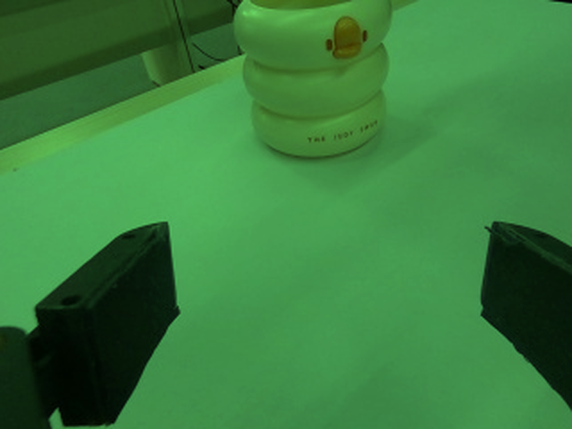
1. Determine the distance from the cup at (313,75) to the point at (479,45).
10.9 in
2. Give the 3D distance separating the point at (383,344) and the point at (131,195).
7.8 in
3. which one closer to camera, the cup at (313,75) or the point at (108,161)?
the cup at (313,75)
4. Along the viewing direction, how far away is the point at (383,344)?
6.9 in
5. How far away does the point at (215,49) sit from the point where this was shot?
67.0 in
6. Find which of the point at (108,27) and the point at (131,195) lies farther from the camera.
the point at (108,27)
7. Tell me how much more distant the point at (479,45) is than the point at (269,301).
8.3 in
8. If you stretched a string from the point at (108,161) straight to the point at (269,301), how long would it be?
7.7 in
